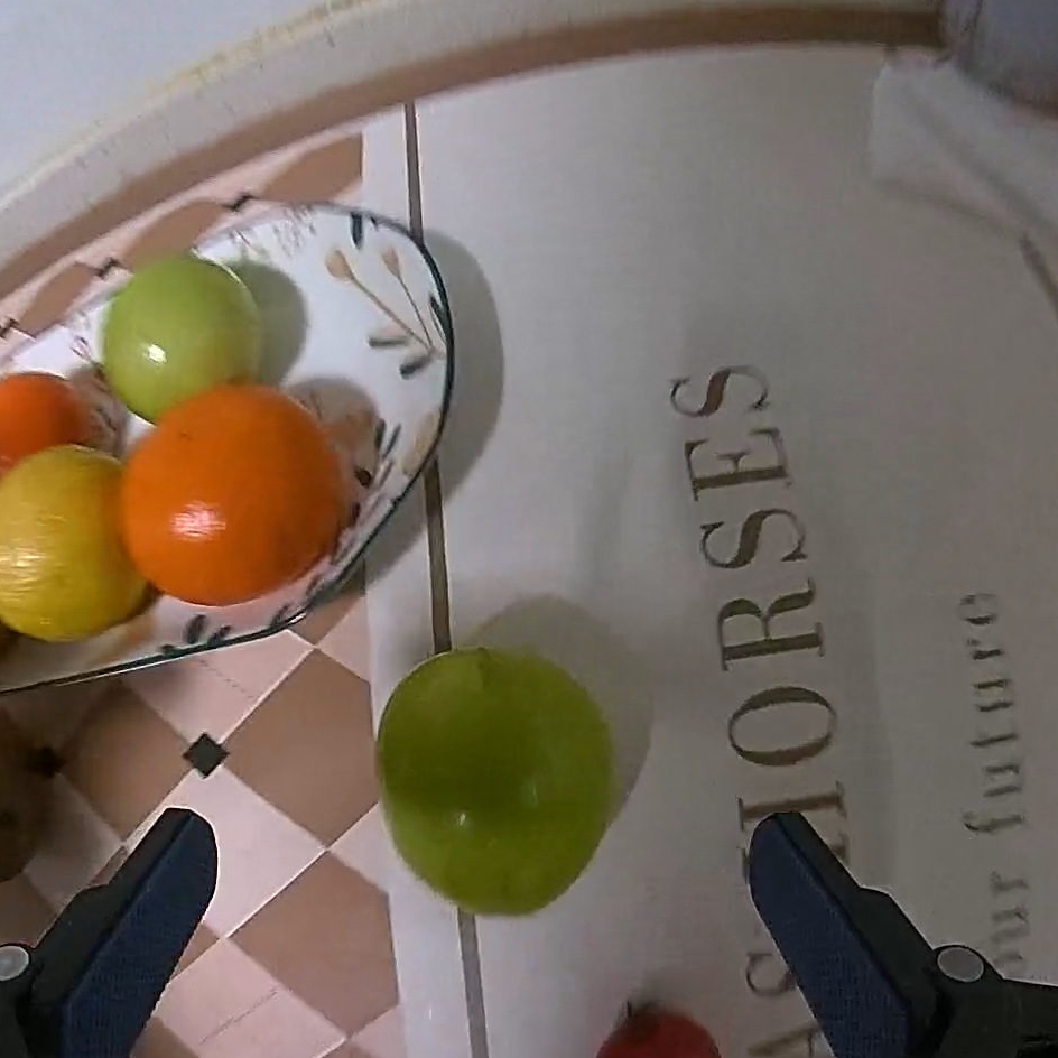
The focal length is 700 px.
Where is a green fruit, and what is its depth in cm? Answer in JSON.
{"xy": [494, 750], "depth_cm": 14.0}
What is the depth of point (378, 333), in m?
0.21
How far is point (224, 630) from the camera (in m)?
0.19
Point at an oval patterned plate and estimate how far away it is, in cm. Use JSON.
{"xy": [351, 294], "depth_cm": 21.5}
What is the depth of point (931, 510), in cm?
16.5
